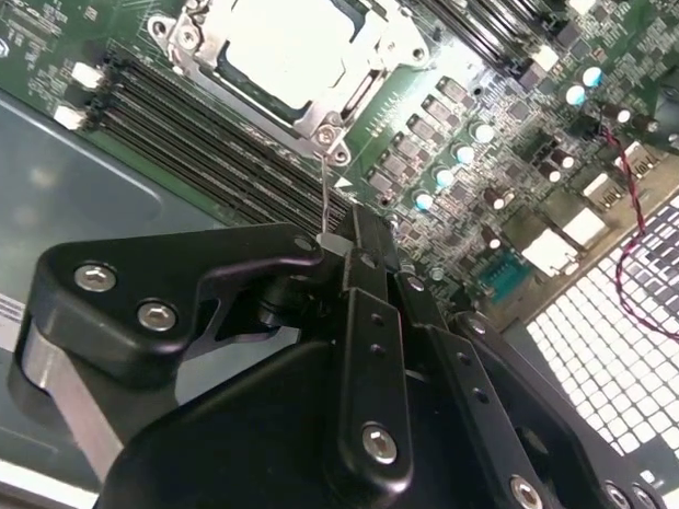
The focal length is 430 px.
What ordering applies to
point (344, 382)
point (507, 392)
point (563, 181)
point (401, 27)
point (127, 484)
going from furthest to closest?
1. point (563, 181)
2. point (401, 27)
3. point (507, 392)
4. point (344, 382)
5. point (127, 484)

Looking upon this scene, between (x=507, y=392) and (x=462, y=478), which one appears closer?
(x=462, y=478)

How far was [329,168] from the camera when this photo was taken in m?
0.21

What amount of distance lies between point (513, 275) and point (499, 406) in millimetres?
166

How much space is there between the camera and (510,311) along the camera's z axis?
0.23 metres

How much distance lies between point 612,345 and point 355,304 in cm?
13.6

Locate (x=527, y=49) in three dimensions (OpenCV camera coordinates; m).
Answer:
(0.078, -0.085, 0.179)

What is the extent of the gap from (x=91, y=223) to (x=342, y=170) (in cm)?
13.0

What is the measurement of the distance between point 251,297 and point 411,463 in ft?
0.19

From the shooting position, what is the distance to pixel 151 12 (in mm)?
179

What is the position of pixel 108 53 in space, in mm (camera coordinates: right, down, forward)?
(-95, -83, 175)

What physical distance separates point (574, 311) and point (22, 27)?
0.891 ft

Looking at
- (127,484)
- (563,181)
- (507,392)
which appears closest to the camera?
(127,484)

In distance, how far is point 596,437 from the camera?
9.0 cm

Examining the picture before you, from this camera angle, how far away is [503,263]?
0.783 ft

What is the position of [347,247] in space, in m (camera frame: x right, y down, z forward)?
(0.002, -0.002, 0.133)

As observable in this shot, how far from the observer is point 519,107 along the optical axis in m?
0.20

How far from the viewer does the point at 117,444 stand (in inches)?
2.37

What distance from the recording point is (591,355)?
17.9cm

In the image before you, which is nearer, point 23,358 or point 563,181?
point 23,358

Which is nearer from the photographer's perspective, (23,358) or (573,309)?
(23,358)

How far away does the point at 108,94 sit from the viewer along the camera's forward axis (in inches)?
7.38

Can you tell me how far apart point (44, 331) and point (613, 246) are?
21.6 centimetres
